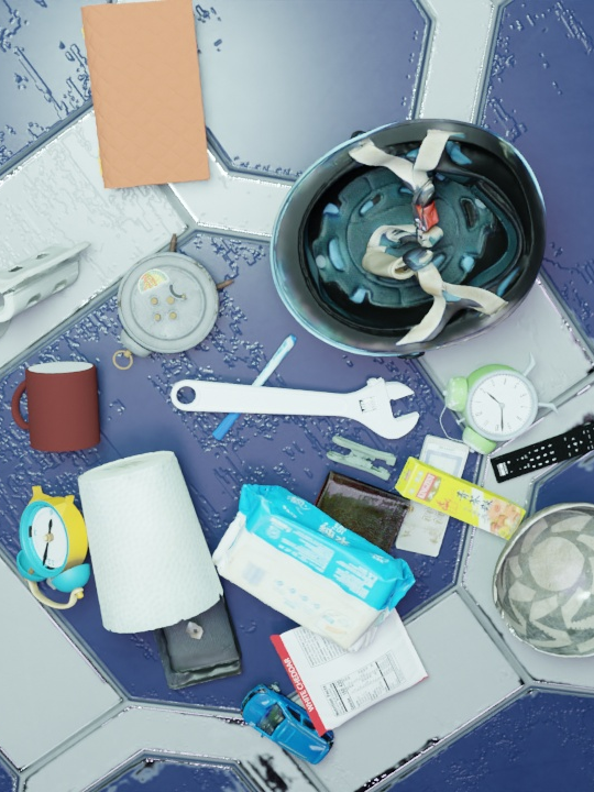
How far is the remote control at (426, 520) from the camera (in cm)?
114.5
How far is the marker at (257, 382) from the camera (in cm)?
110.6
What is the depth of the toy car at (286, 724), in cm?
117.7
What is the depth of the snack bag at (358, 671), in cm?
116.2
